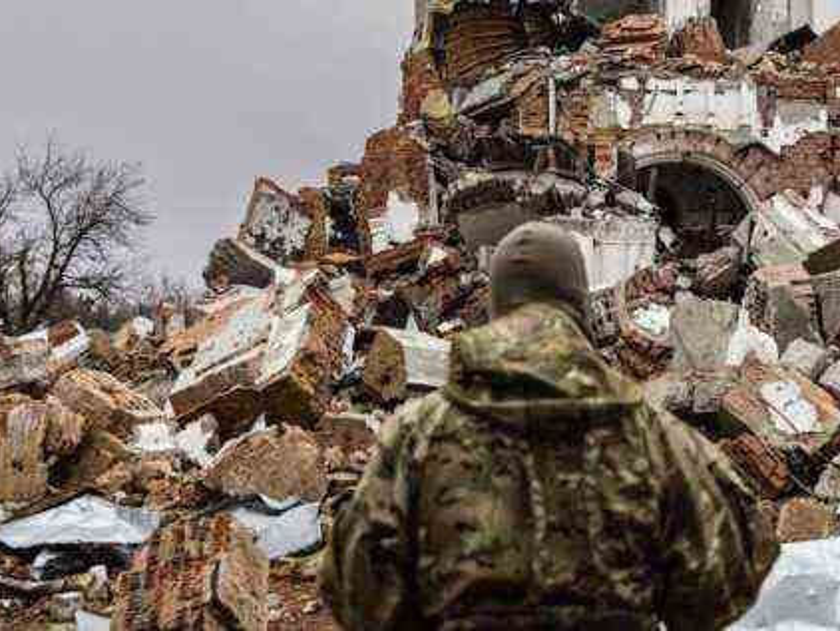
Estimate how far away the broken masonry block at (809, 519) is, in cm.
527.3
